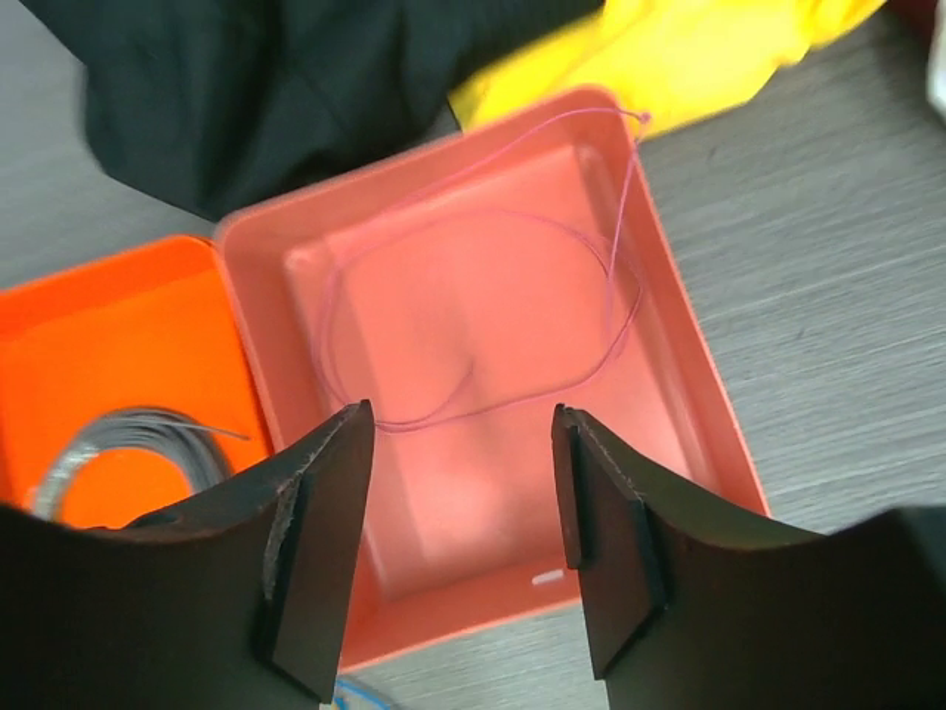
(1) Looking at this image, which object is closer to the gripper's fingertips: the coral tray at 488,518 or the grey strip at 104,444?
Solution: coral tray
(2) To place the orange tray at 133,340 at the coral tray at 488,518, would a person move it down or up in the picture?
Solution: down
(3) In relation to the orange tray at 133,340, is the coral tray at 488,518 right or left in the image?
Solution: right
